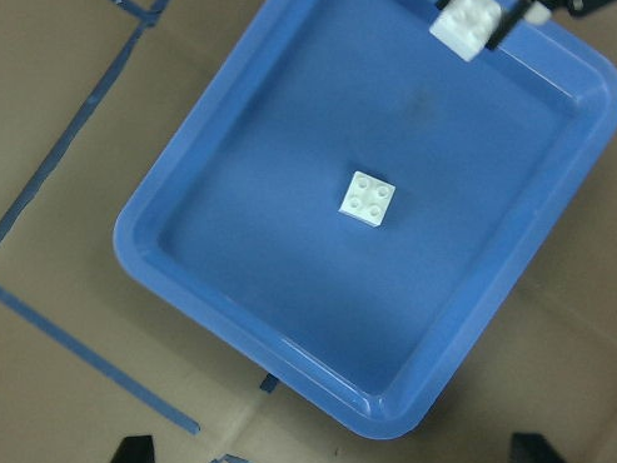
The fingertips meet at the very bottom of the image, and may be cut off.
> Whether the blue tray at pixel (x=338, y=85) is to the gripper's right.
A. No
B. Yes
B.
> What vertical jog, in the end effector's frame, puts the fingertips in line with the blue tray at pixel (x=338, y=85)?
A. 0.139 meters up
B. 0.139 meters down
A.
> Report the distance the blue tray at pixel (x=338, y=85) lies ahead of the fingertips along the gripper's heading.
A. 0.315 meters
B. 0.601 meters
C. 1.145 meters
A.
